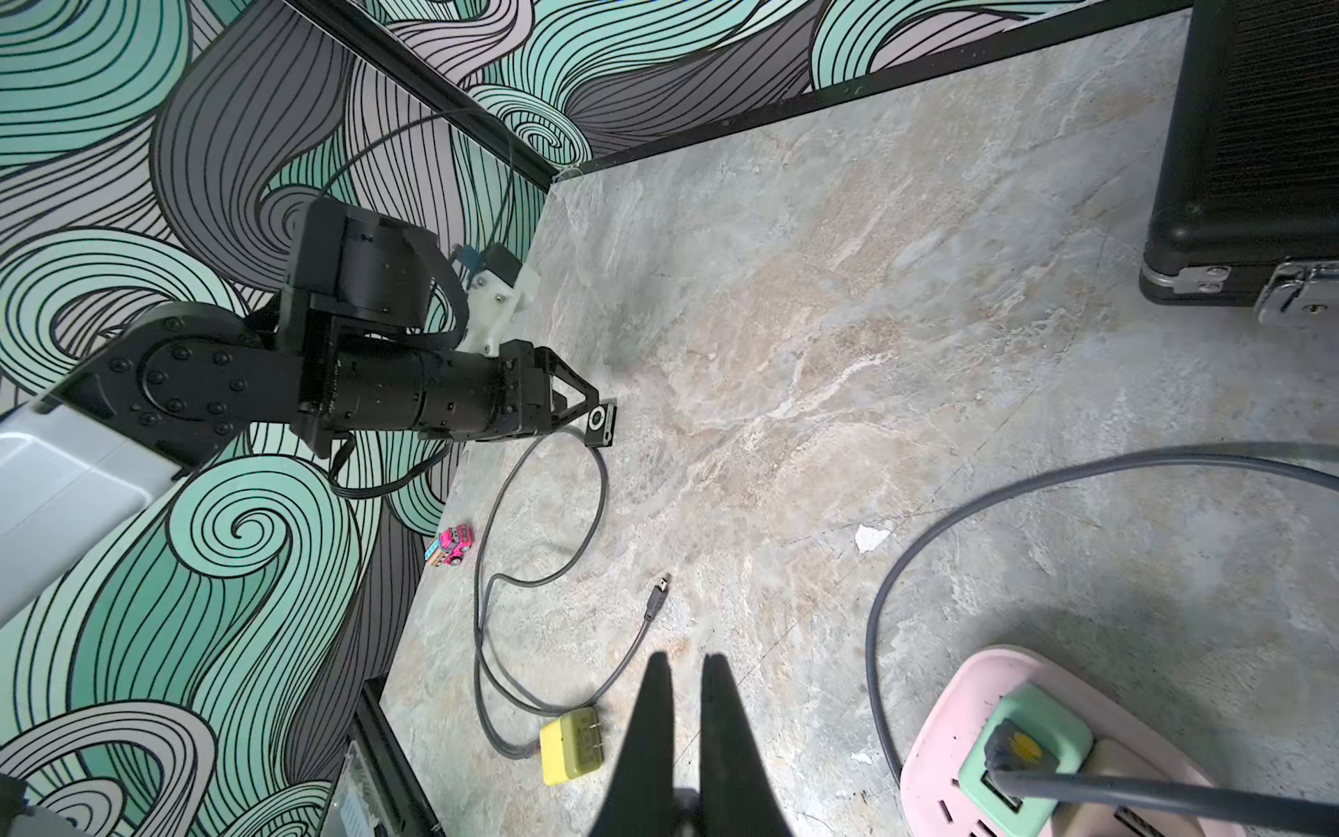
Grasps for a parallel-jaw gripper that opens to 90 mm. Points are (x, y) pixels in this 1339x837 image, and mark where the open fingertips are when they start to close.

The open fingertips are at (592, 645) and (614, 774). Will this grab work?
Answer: No

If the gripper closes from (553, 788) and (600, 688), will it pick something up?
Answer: Yes

